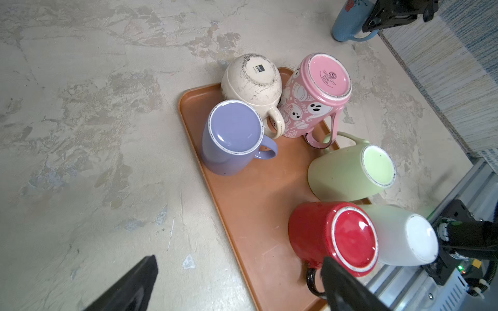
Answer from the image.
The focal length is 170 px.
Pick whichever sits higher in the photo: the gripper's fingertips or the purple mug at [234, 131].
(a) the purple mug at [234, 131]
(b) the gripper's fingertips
a
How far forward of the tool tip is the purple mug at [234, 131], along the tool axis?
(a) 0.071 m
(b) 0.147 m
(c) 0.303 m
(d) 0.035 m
b
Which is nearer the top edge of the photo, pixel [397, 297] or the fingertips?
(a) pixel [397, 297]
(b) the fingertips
b
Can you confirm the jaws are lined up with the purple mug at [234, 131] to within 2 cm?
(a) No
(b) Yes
b
